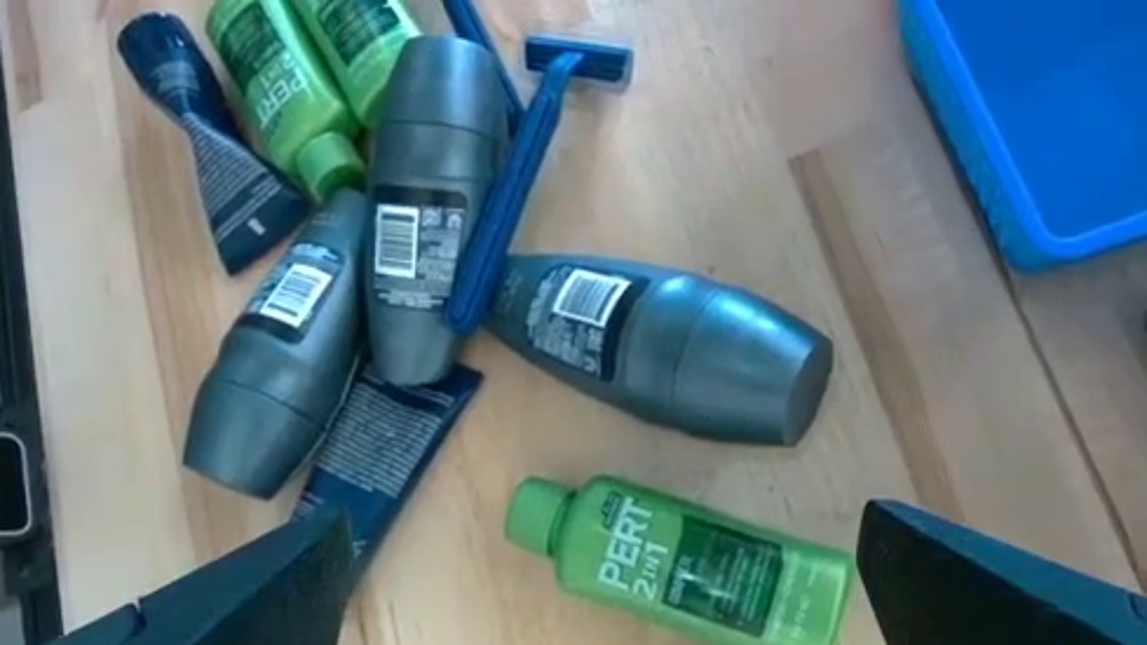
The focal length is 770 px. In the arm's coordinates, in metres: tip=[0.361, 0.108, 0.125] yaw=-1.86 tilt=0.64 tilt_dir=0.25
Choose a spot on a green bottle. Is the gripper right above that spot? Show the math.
Green bottle: at (686, 575)
Spot straight below the gripper: (732, 553)
Gap right in the picture ~ -0.013 m
Gap up in the picture ~ -0.006 m
Picture right, in the arm's axes = (cos(yaw), sin(yaw)) = (cos(-1.86), sin(-1.86)) = (-0.285, -0.958)
Picture up, in the arm's axes = (-sin(yaw), cos(yaw)) = (0.958, -0.285)
Move = gap right * picture right + gap up * picture up = -0.013 * (-0.285, -0.958) + (-0.006) * (0.958, -0.285) = (-0.002, 0.014) m
New position = tip + move = (0.361, 0.108) + (-0.002, 0.014) = (0.359, 0.122) m
Distance to move = sqrt((-0.002)**2 + 0.014**2) = 0.014 m
Lined up (within 0.02 m)? 0.014 < 0.02, so yes
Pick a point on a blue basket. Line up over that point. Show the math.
Blue basket: at (1108, 104)
Spot straight below the gripper: (732, 553)
Gap right in the picture ~ 0.109 m
Gap up in the picture ~ 0.128 m
Picture right, in the arm's axes = (cos(yaw), sin(yaw)) = (cos(-1.86), sin(-1.86)) = (-0.285, -0.958)
Picture up, in the arm's axes = (-sin(yaw), cos(yaw)) = (0.958, -0.285)
Move = gap right * picture right + gap up * picture up = 0.109 * (-0.285, -0.958) + 0.128 * (0.958, -0.285) = (0.092, -0.141) m
New position = tip + move = (0.361, 0.108) + (0.092, -0.141) = (0.453, -0.033) m
Distance to move = sqrt(0.092**2 + (-0.141)**2) = 0.168 m
Lined up before moving (within 0.02 m)? 0.168 >= 0.02, so no
